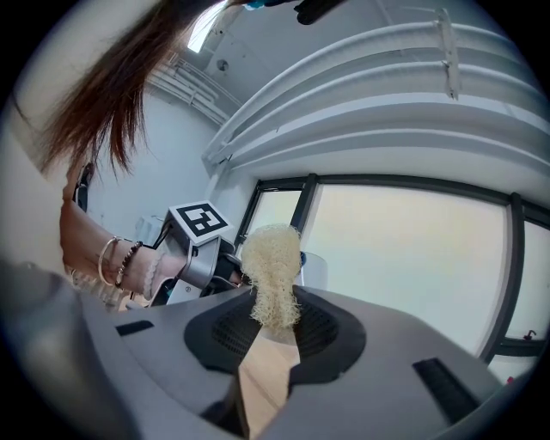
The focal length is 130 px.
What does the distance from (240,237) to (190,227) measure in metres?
1.712

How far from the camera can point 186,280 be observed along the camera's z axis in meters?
0.109

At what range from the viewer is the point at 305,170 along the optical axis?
1164mm

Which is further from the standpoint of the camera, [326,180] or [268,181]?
[268,181]

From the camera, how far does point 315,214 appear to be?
1146mm

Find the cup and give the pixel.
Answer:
(312, 270)

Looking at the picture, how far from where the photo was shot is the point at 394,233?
661 millimetres

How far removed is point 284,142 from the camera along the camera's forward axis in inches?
45.03

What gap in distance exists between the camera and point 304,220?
1163mm

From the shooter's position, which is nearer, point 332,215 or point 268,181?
point 332,215

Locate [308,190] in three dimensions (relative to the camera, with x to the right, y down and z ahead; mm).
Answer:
(295, -290, 1163)

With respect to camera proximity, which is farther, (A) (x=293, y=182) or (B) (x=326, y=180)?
(A) (x=293, y=182)

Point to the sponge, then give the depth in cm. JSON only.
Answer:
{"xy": [270, 270], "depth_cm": 10.5}

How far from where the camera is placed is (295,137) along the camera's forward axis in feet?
3.405

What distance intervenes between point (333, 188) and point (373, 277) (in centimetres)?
77.9

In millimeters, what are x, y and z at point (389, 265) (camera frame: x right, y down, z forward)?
(703, 269, 631)

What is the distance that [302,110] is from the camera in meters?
0.738

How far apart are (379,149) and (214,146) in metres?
1.980

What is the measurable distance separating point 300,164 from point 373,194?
25.68 inches
